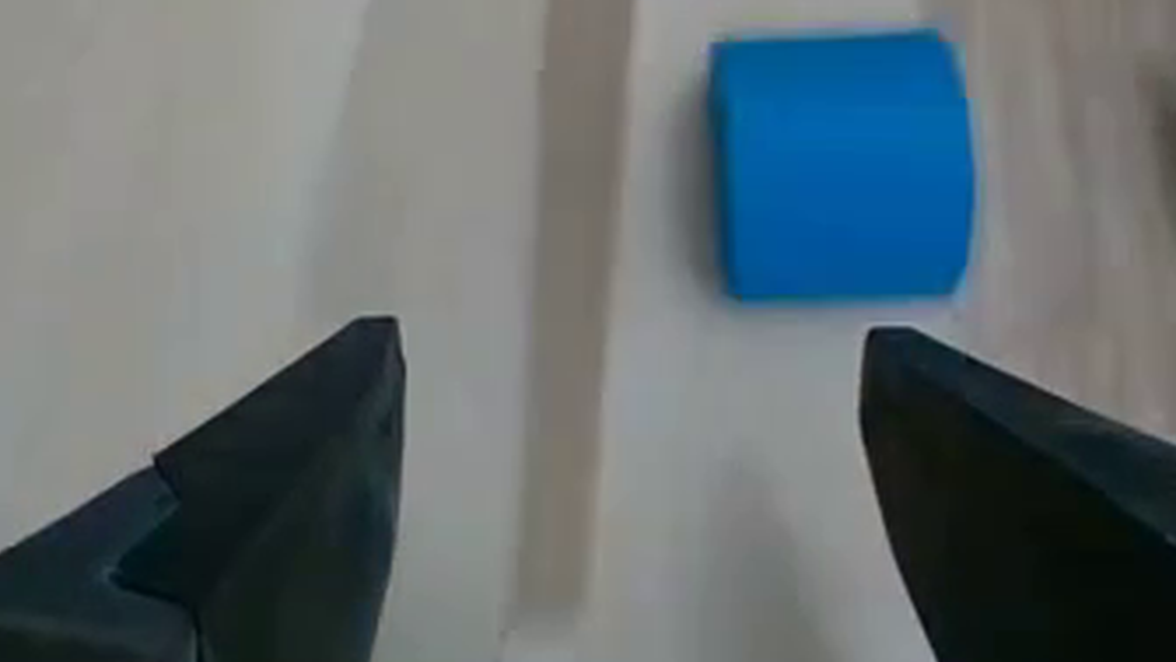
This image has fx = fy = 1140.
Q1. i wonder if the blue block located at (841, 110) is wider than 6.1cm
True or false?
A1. False.

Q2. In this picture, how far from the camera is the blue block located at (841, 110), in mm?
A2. 144mm.

